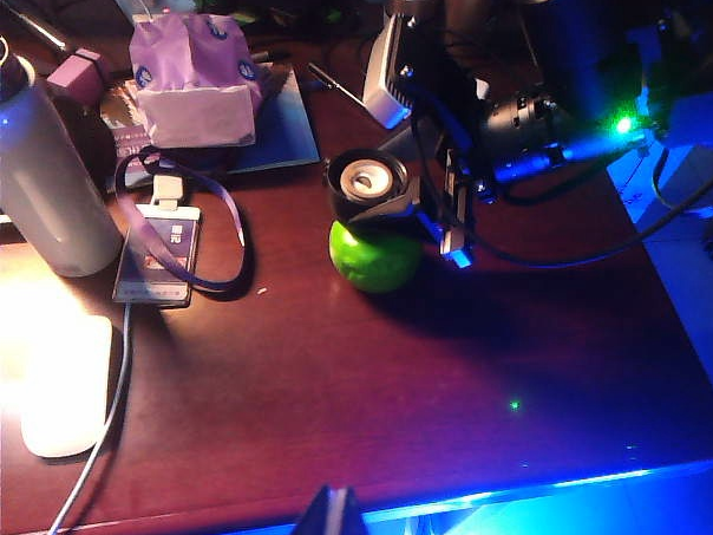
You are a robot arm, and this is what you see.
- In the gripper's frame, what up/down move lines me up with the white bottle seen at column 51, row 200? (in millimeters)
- down: 59 mm
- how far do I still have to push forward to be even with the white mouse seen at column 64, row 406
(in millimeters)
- 237 mm
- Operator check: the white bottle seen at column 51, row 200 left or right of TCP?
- left
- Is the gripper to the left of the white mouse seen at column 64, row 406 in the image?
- no
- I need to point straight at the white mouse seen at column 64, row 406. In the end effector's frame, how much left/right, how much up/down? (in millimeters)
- left: 232 mm, then down: 195 mm
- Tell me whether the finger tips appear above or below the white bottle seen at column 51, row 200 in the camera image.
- below
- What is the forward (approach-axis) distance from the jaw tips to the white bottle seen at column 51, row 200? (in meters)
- 0.305 m
